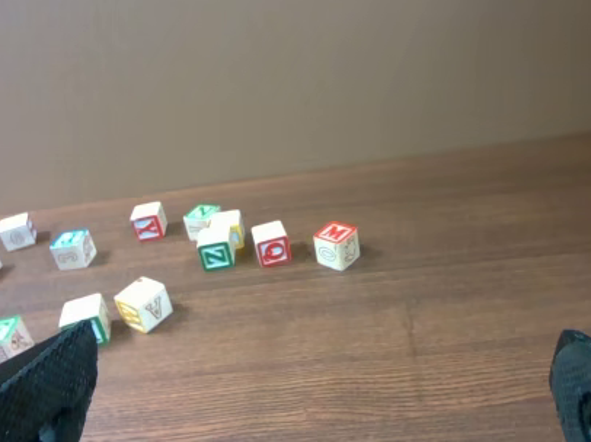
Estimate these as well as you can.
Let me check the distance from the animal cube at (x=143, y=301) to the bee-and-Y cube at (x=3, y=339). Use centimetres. Roughly 10.5 centimetres.
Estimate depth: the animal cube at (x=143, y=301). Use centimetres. 38.1 centimetres or so.
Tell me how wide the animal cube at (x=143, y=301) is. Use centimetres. 4.3 centimetres
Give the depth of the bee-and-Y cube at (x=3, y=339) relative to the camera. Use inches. I'd say 14.1 inches.
